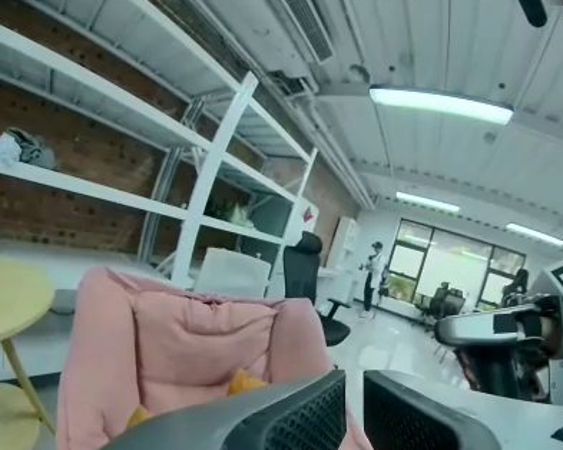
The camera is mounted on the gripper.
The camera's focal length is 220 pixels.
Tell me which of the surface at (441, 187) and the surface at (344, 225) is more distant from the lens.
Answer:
The surface at (344, 225).
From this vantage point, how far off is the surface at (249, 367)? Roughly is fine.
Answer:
~0.5 m.
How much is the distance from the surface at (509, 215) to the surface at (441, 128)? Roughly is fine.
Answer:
~2.6 m.
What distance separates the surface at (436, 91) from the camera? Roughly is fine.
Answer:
~1.4 m.
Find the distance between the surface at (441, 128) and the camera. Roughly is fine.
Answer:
~2.1 m.
